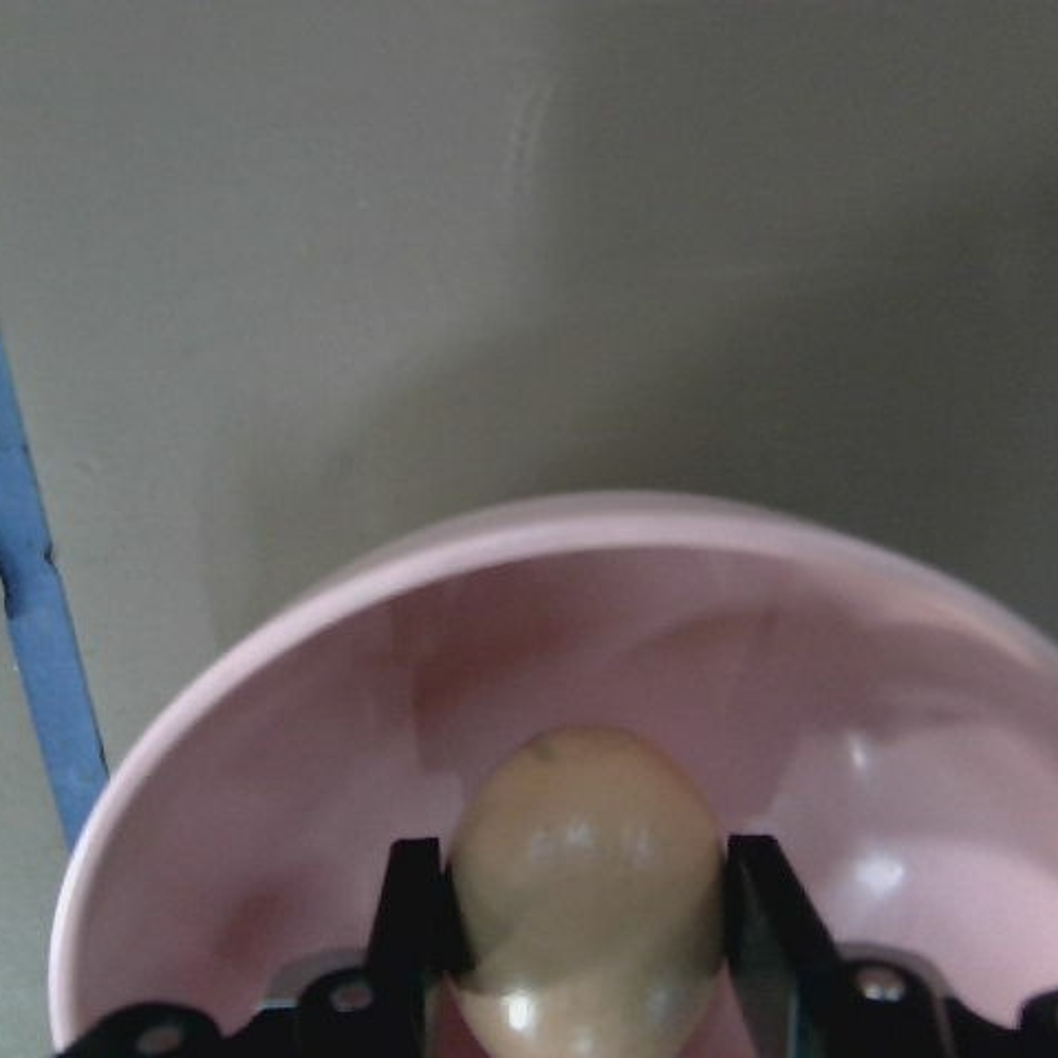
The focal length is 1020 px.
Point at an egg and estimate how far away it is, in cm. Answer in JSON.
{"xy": [587, 847], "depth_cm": 13.3}
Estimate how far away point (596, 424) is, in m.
0.149
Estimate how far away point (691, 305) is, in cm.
14.5
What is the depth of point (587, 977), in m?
0.130
